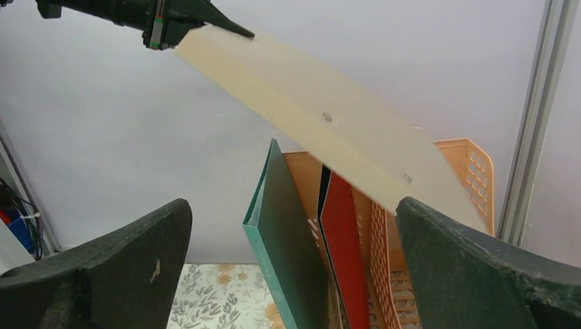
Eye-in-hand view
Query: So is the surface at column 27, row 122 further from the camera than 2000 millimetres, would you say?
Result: no
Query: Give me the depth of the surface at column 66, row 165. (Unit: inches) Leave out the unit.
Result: 29.9
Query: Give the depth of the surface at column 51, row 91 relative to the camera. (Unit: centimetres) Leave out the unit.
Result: 68.6
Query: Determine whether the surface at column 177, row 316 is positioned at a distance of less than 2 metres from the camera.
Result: yes
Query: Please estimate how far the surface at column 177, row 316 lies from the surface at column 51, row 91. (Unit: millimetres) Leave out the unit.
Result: 488
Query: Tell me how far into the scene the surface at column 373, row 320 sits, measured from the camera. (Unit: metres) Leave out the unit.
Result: 0.597
